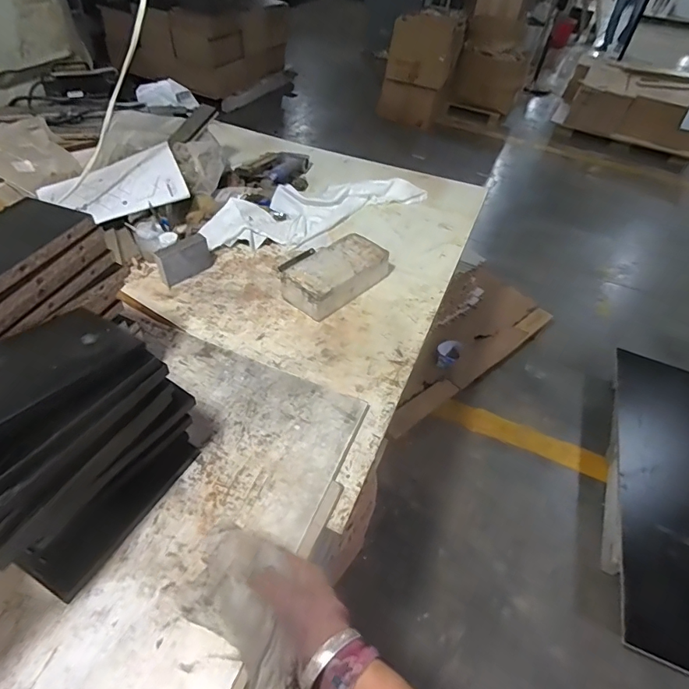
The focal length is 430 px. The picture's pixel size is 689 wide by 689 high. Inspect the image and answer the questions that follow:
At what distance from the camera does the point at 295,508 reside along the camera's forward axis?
54.3 centimetres

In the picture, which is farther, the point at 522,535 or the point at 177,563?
the point at 522,535

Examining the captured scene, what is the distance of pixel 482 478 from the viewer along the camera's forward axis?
5.078 ft

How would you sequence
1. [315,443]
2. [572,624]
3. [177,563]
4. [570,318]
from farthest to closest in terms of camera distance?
[570,318] → [572,624] → [315,443] → [177,563]

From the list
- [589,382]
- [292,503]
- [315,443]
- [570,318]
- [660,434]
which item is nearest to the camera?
[292,503]

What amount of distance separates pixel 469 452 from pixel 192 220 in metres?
1.22

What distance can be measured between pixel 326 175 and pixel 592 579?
4.907ft

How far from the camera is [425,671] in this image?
1.15 meters

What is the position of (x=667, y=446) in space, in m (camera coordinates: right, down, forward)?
(1.189, 0.374, 1.601)

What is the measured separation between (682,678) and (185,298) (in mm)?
1629

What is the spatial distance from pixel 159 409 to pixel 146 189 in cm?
60.3

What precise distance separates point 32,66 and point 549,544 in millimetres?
2180

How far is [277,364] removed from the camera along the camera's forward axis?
0.73 m

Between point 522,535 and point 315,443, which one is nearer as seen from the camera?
point 315,443

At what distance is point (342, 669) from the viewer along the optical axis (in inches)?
14.07

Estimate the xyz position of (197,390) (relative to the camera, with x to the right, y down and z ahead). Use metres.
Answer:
(-0.225, 0.071, 0.667)

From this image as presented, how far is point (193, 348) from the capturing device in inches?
28.60

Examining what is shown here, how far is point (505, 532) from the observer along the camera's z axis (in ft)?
4.74

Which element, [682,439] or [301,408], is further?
[682,439]

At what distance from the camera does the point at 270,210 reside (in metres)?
1.02

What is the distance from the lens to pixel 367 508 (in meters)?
1.09

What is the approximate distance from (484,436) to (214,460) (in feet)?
4.14

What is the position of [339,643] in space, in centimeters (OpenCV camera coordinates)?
(-0.4, 25.3, 36.7)
